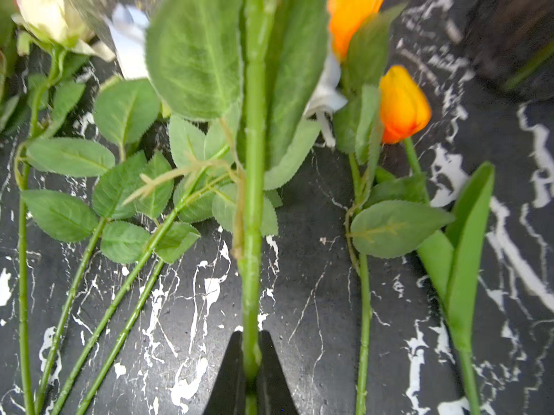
What's the z-distance of pixel (77, 346) from the camera? Answer in inches. No need to be exact. Digits only.
7

What's the spatial distance between pixel (475, 266) and pixel (97, 214)? Answer in inches. No need to be exact. Digits only.
11

What's the distance between pixel (77, 346) and pixel (157, 108)? Answer in inches. No need to be exact. Digits only.
8

